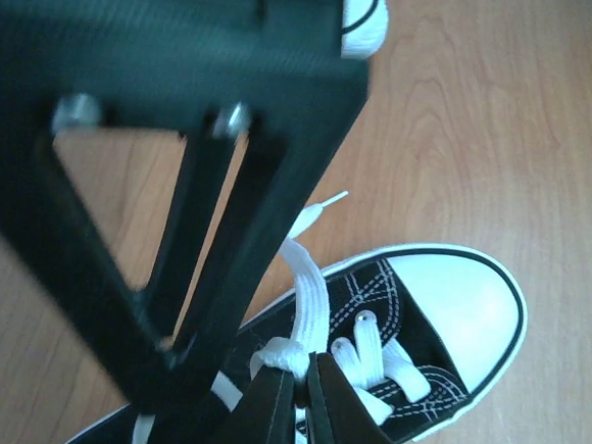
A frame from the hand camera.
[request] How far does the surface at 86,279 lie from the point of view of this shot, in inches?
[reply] 2.6 inches or so.
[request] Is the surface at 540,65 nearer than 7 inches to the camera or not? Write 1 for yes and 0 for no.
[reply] 0
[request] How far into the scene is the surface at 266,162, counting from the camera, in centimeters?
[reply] I'd say 7.3 centimeters.
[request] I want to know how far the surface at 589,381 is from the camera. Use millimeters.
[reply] Close to 210 millimeters.
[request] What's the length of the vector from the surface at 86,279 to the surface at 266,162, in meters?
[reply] My estimate is 0.037 meters.
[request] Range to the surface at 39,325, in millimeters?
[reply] About 218 millimeters.
